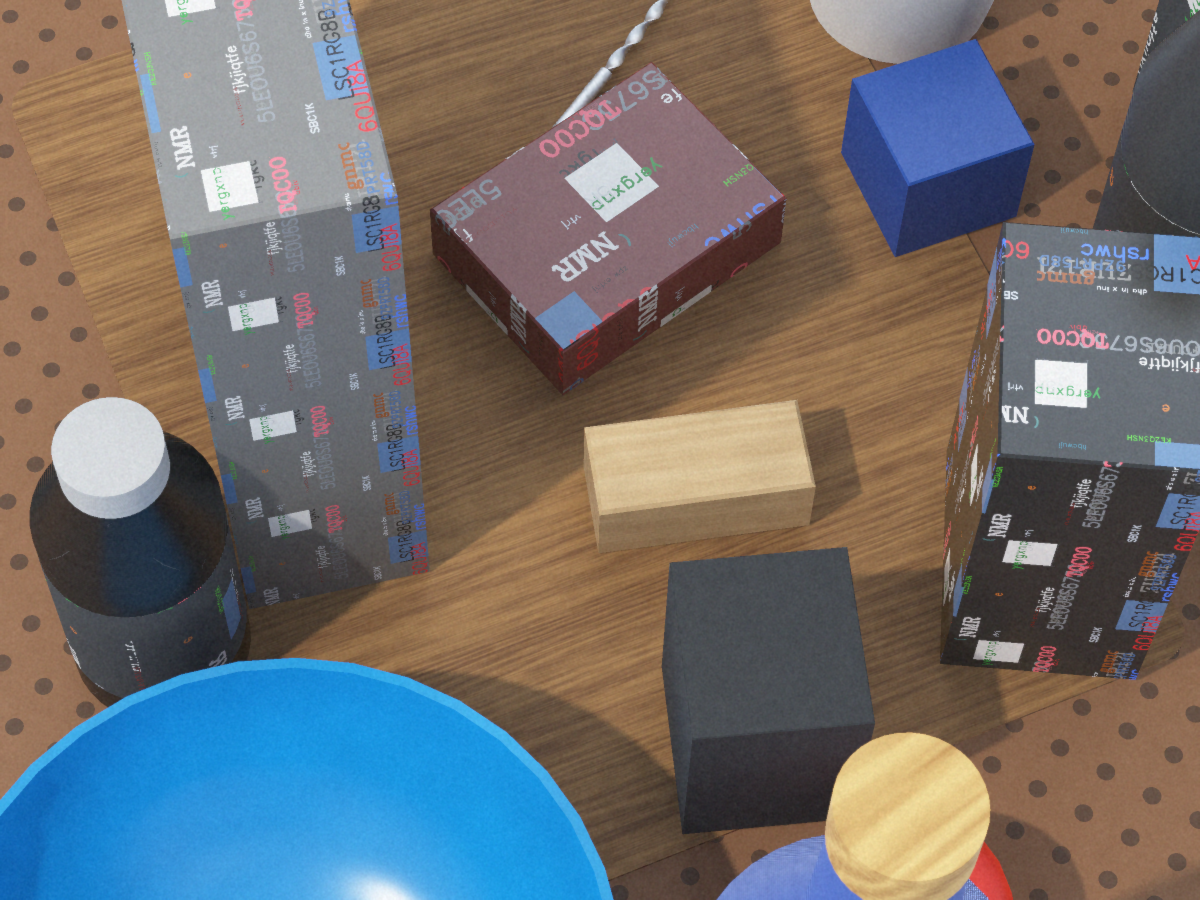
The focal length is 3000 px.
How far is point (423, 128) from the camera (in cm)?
99.8
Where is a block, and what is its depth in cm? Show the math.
Pixel: (936, 147)
Endpoints: (908, 61), (966, 232)
Apparent size = sqrt((966 - 908)^2 + (232 - 61)^2) = 181 px
True size: about 6.0 cm
Distance from the camera = focal length * true size / apparent size = 3000 * 6.0 / 181 = 99.4 cm
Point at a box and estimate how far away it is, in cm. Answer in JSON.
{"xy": [1074, 453], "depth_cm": 78.9}
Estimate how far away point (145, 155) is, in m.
0.99
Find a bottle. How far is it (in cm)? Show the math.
Pixel: (136, 551)
Endpoints: (43, 572), (225, 511)
Apparent size = sqrt((225 - 43)^2 + (572 - 511)^2) = 192 px
True size: about 5.2 cm
Distance from the camera = focal length * true size / apparent size = 3000 * 5.2 / 192 = 81.2 cm
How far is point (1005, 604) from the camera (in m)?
0.87
